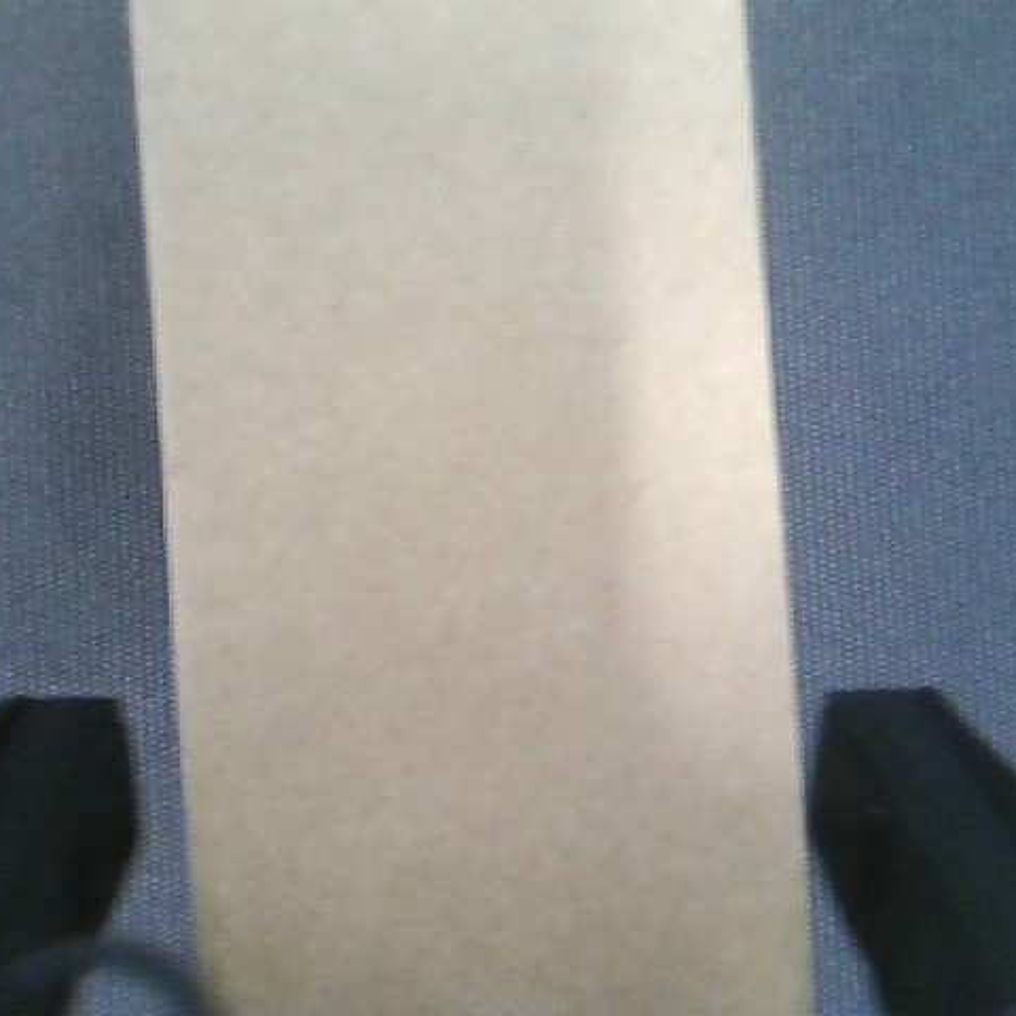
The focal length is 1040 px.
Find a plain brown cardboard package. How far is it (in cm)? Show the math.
Location: (466, 511)
Edge pixels: (170, 528), (776, 487)
Apparent span = sqrt((776 - 170)^2 + (528 - 487)^2) = 607 px
Actual span: about 5.2 cm
Distance from the camera = focal length * actual span / apparent span = 1040 * 5.2 / 607 = 8.9 cm
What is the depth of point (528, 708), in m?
0.088
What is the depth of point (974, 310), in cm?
23.5
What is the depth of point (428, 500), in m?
0.089
